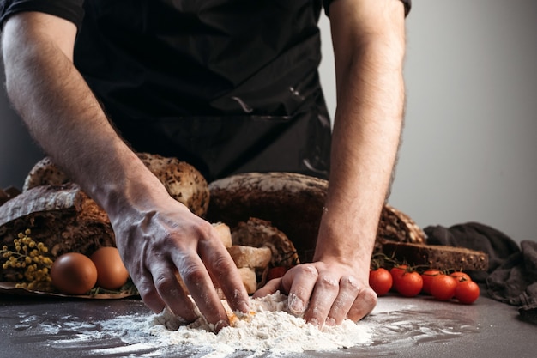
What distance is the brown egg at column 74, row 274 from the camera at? 116.3 centimeters
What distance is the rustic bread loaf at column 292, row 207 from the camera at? 137.9 centimeters
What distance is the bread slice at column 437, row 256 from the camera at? 133.9 centimeters
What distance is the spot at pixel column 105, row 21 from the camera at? 144.6 centimeters
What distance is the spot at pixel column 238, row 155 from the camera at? 147.7 centimeters
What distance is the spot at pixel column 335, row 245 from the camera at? 107.3 centimeters
